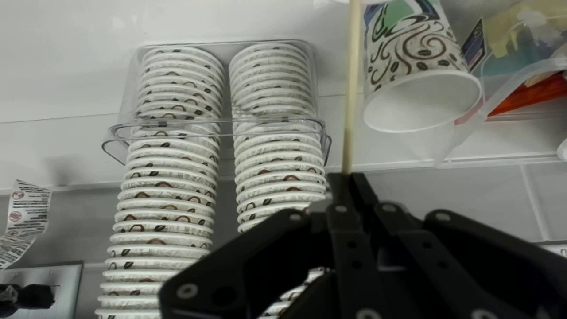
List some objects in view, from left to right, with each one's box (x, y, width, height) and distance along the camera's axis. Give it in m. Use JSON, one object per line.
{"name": "white paper label", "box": [0, 180, 52, 90], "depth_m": 0.378}
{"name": "clear plastic container", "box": [102, 40, 229, 124], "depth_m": 0.300}
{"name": "patterned paper cup", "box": [103, 269, 77, 14], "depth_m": 0.256}
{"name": "patterned paper cup", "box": [105, 257, 93, 13], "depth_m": 0.260}
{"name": "patterned paper cup", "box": [107, 244, 103, 15], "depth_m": 0.260}
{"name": "patterned paper cup", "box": [110, 232, 102, 17], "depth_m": 0.264}
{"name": "patterned paper cup", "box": [113, 220, 101, 18], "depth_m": 0.267}
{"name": "patterned paper cup", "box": [115, 209, 99, 19], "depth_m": 0.271}
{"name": "patterned paper cup", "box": [118, 187, 98, 20], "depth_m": 0.278}
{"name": "patterned paper cup", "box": [124, 167, 93, 24], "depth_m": 0.294}
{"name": "patterned paper cup", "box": [235, 160, 90, 25], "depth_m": 0.284}
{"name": "patterned paper cup", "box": [237, 171, 89, 23], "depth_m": 0.281}
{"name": "patterned paper cup", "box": [237, 180, 89, 24], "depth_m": 0.277}
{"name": "patterned paper cup", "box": [363, 0, 119, 133], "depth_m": 0.216}
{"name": "clear plastic container", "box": [406, 0, 161, 167], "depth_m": 0.292}

